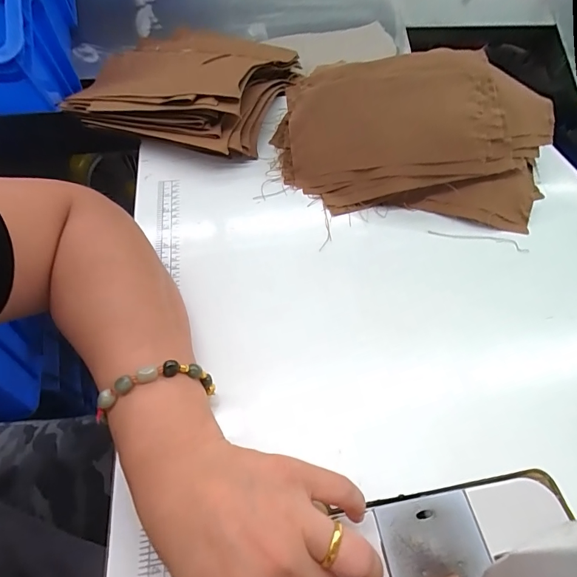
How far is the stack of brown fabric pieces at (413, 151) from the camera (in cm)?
40.8
